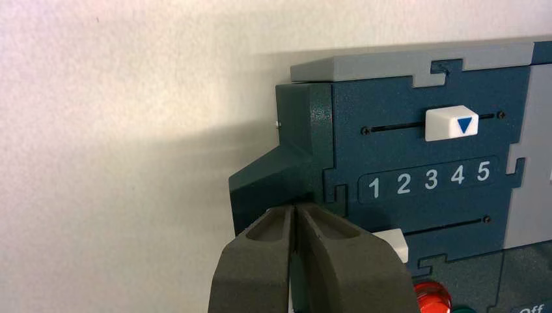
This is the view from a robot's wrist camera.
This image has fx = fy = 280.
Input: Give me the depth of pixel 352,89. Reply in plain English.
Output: Around 4.5 inches.
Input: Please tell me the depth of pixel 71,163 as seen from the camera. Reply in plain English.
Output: It's 7.5 inches away.
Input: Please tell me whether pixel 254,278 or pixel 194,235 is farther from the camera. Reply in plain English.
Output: The farther one is pixel 194,235.
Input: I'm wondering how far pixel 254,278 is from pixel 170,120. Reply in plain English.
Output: My estimate is 6.1 inches.
